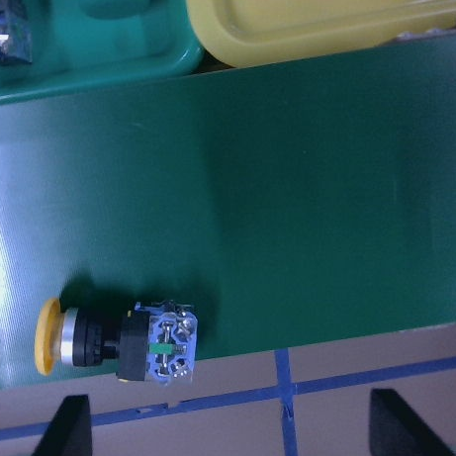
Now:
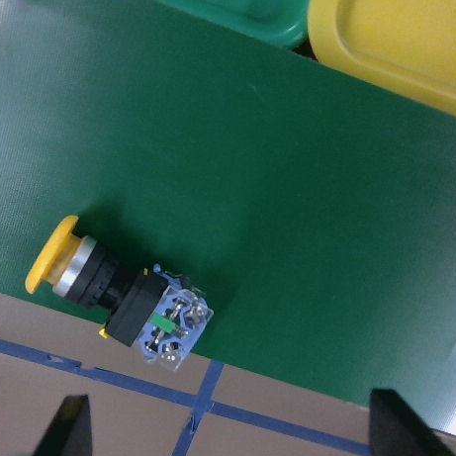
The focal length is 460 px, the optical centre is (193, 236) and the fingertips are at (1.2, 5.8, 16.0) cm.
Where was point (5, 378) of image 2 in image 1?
[111, 445]
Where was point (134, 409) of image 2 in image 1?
[230, 421]
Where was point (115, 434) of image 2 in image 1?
[226, 450]
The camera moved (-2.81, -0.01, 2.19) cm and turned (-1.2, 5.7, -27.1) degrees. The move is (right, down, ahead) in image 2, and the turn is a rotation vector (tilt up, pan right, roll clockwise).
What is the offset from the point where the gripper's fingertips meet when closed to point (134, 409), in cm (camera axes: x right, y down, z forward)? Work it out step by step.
In image 1: (230, 421)
Lens distortion: small
Corrected for the turn = (230, 421) rotated by (1.2, -5.7, 27.1) degrees = (100, 397)
Parallax in x = 100 - 134 = -34 px
Pixels from centre = 100 - 193 = -93 px
Depth = (focal length × move right - pixels from centre × move ahead) / parallax = (460 × (-2.81) - (-93) × 2.19) / (-34) = (-1292.6 - (-203.67)) / (-34) = -1088.93 / (-34) = 32.0 cm
Right of the camera = (x - centre x) × depth / focal length = (134 - 193) × 32.0 / 460 = -4.1 cm
Down from the camera = (y - centre y) × depth / focal length = (409 - 236) × 32.0 / 460 = 12.0 cm
From the fingertips = (right, down, depth) - fingertips = (-4.1, 12.0, 32.0) - (1.2, 5.8, 16.0) = (-5.3, 6.2, 16.0) cm
Is that point where the fingertips would close? no
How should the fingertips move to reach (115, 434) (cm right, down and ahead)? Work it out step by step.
In image 1: (226, 450)
Lens distortion: small
Corrected for the turn = (226, 450) rotated by (1.2, -5.7, 27.1) degrees = (83, 421)
Parallax in x = 83 - 115 = -32 px
Pixels from centre = 83 - 193 = -110 px
Depth = (focal length × move right - pixels from centre × move ahead) / parallax = (460 × (-2.81) - (-110) × 2.19) / (-32) = (-1292.6 - (-240.9)) / (-32) = -1051.7 / (-32) = 32.9 cm
Right of the camera = (x - centre x) × depth / focal length = (115 - 193) × 32.9 / 460 = -5.6 cm
Down from the camera = (y - centre y) × depth / focal length = (434 - 236) × 32.9 / 460 = 14.2 cm
From the fingertips = (right, down, depth) - fingertips = (-5.6, 14.2, 32.9) - (1.2, 5.8, 16.0) = (-6.8, 8.4, 16.9) cm
Is that point where the fingertips would close? no
